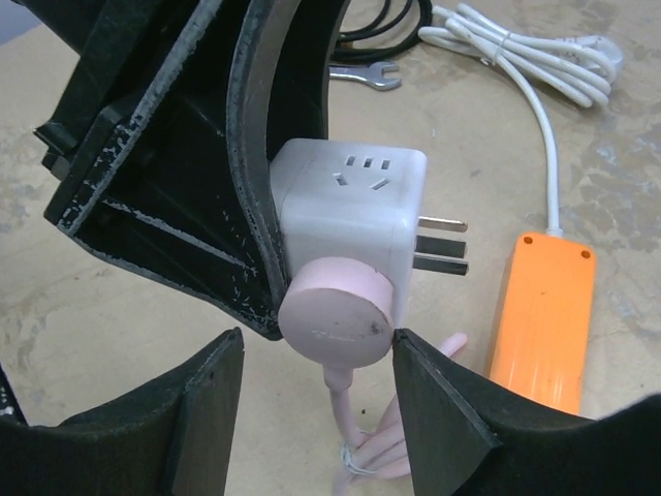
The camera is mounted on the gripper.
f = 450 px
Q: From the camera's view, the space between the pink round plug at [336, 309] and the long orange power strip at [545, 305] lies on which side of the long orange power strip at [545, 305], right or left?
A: Left.
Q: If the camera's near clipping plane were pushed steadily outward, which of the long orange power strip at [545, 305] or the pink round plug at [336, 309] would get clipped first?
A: The pink round plug.
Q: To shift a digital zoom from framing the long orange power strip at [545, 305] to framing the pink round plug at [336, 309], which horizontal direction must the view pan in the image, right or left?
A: Left.
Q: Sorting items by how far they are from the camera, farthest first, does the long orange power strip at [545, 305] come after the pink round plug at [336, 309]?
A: No.
